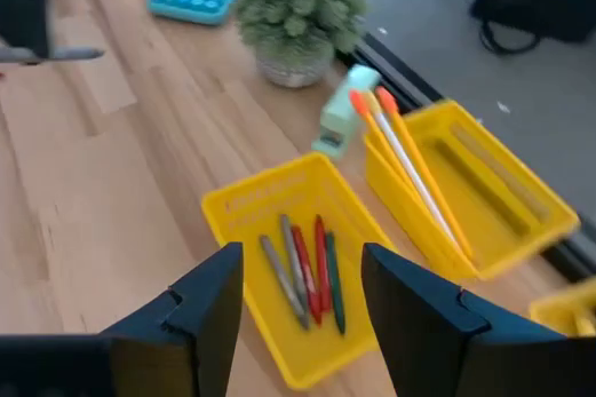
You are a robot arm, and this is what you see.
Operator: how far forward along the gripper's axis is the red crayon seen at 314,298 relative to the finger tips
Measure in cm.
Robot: ~15.4 cm
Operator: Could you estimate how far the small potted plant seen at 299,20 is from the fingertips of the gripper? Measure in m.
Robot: ~0.302 m
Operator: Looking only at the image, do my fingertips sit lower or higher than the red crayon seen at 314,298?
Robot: higher
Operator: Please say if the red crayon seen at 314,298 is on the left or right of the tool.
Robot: right
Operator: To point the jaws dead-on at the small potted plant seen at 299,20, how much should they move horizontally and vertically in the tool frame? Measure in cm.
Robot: 1.3 cm to the right; 8.6 cm up
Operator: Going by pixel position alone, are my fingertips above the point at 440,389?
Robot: yes
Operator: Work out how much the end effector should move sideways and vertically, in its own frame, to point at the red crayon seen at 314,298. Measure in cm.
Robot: 2.1 cm to the right; 12.6 cm down
